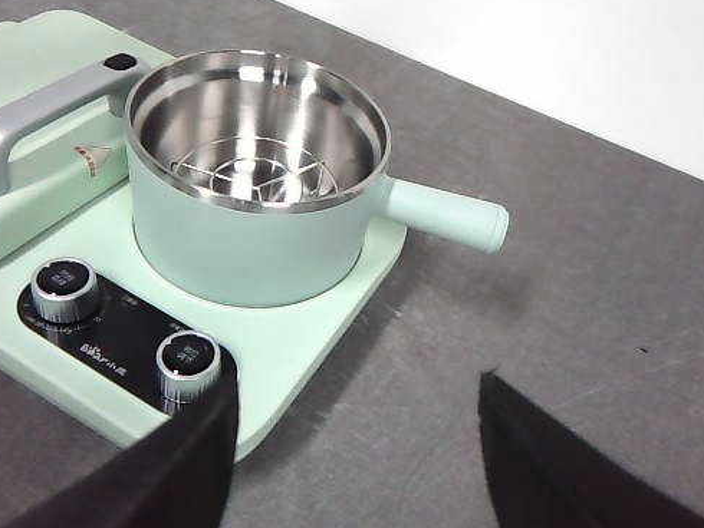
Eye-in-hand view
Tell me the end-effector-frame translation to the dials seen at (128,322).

Left: 12.9 centimetres, down: 10.2 centimetres, forward: 22.1 centimetres.

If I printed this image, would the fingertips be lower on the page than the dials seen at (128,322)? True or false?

True.

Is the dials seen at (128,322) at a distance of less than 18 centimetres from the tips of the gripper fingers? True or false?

False.

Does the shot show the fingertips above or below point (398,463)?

Above.

